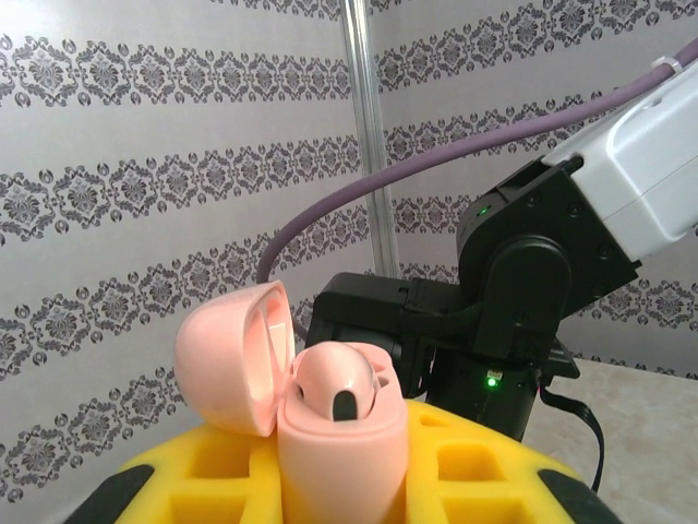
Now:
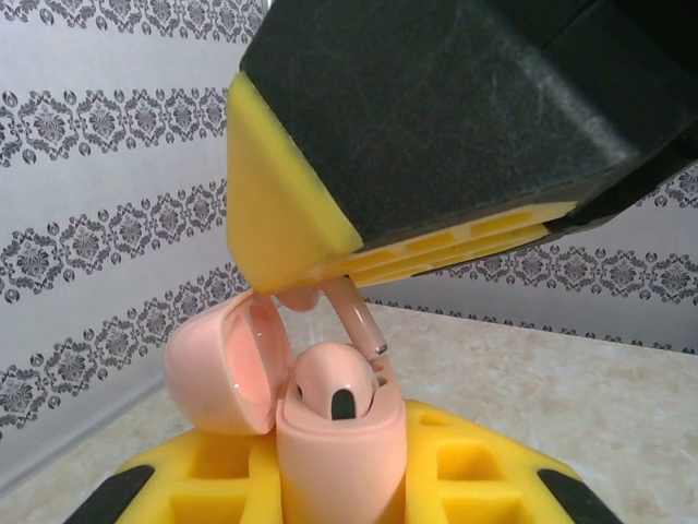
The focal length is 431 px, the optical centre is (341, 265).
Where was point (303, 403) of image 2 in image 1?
moved
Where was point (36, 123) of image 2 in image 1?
[169, 181]
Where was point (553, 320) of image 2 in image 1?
[647, 358]
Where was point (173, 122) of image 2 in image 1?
[273, 173]
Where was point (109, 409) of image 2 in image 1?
hidden
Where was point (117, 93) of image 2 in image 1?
[229, 152]
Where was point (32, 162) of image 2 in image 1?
[165, 211]
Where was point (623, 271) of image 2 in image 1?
out of view
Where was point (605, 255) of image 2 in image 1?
out of view
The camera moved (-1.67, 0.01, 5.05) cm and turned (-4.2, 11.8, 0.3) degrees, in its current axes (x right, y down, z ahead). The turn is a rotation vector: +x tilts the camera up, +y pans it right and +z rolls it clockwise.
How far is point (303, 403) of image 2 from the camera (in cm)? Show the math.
Same point in image 1: it moved, so can't triangulate
Depth by eye ≈ 6.6 cm
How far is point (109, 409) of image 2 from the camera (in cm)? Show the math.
Same point in image 1: hidden, so can't triangulate
Depth by eye ≈ 54.3 cm
